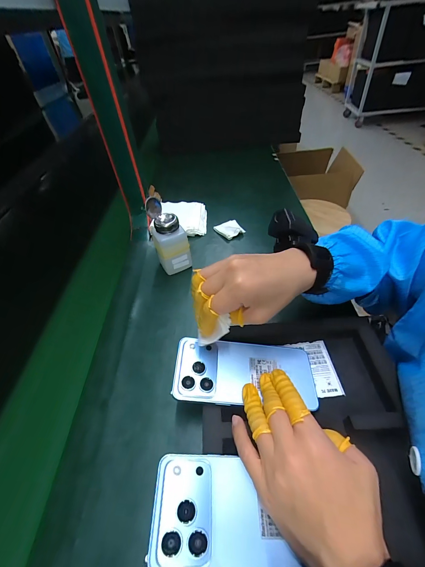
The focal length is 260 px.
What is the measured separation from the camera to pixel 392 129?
215.7 centimetres

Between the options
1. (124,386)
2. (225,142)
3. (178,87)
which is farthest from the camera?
(225,142)

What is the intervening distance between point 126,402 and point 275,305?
219 millimetres

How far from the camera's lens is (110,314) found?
414 mm

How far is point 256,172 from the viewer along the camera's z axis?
0.760m

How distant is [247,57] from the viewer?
664mm

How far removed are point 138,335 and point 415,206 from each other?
2.202 meters

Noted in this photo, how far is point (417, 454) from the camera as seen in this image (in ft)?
0.680

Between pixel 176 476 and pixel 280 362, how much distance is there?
0.164m

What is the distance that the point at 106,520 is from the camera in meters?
0.248

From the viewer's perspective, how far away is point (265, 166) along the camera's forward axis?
767mm

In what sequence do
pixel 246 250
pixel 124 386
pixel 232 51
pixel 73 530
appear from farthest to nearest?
pixel 232 51
pixel 246 250
pixel 124 386
pixel 73 530

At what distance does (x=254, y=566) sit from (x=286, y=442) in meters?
0.091

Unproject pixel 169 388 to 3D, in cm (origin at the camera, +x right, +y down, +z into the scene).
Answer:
(-5.5, 13.3, 32.7)

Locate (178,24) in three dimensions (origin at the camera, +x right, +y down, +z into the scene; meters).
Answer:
(-0.079, -0.595, 0.595)

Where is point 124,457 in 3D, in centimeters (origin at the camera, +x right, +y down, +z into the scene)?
(-9.5, 18.8, 28.0)

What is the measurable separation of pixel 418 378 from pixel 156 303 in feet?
1.147

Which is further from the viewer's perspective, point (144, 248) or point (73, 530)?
point (144, 248)

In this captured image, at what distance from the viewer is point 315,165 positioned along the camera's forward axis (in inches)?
54.51

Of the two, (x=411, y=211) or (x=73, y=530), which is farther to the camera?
(x=411, y=211)

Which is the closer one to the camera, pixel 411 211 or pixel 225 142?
pixel 225 142

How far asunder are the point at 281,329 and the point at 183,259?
0.212m

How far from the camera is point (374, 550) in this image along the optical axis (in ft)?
0.586
